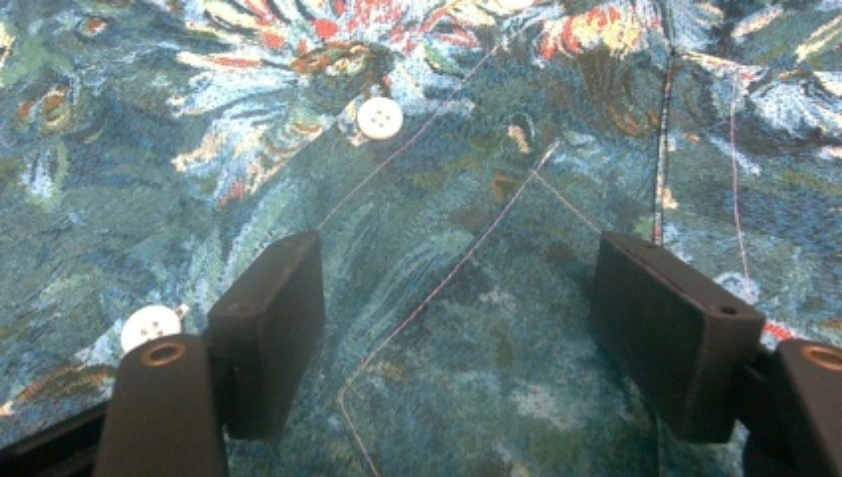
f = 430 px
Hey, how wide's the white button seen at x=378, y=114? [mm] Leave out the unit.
12

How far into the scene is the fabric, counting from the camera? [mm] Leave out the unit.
121

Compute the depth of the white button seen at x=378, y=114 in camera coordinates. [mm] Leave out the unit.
122

